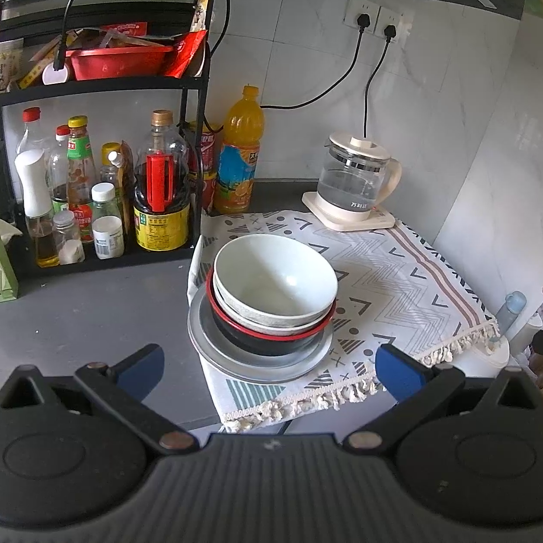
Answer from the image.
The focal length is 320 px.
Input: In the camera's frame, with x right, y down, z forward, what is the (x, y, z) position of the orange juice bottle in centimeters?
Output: (-5.6, -26.9, 60.7)
